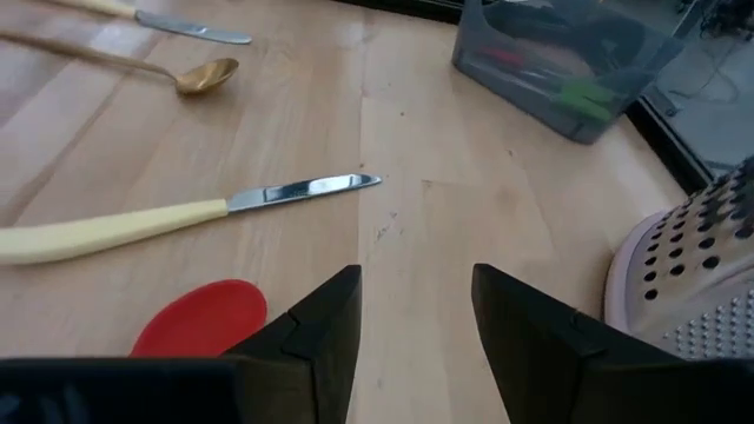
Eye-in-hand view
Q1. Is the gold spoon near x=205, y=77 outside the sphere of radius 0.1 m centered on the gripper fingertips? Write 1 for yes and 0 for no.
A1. 1

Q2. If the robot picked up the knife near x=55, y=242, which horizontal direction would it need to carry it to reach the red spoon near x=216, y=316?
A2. right

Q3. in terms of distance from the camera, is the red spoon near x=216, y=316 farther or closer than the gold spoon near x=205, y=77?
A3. closer

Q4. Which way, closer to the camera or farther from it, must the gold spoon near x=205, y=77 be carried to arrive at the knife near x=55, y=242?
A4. closer

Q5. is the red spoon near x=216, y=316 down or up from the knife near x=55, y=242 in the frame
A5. down

